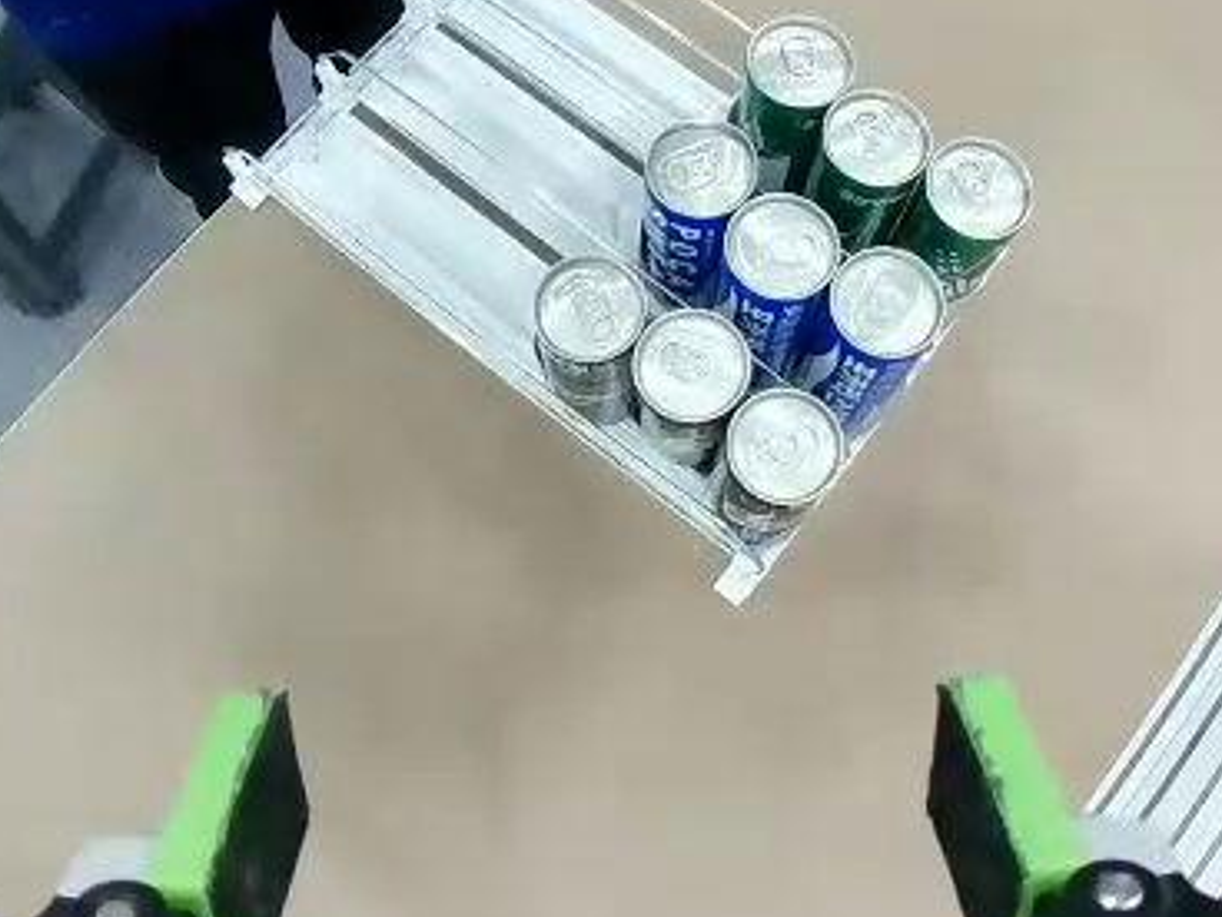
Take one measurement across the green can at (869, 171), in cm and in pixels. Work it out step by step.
Actual size ≈ 4.8 cm
Opposite edges: (818, 160), (919, 183)
Size in pixels = √((919 − 818)² + (183 − 160)²) = 104 px
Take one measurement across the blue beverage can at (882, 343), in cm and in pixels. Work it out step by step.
Actual size ≈ 4.4 cm
Opposite edges: (828, 316), (917, 361)
Size in pixels = √((917 − 828)² + (361 − 316)²) = 100 px
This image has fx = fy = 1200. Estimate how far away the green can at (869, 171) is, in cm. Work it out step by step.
Distance = focal length × actual size ÷ size in pixels = 1200 × 4.8 ÷ 104 = 55.4 cm
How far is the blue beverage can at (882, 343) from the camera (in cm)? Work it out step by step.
Distance = focal length × actual size ÷ size in pixels = 1200 × 4.4 ÷ 100 = 52.8 cm
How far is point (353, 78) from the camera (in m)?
0.706
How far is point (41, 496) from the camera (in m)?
0.633
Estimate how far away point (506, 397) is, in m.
0.649
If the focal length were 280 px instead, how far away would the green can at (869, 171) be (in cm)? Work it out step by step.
Distance = focal length × actual size ÷ size in pixels = 280 × 4.8 ÷ 104 = 12.9 cm
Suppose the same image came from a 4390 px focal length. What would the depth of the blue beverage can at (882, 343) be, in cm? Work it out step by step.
Distance = focal length × actual size ÷ size in pixels = 4390 × 4.4 ÷ 100 = 193.2 cm
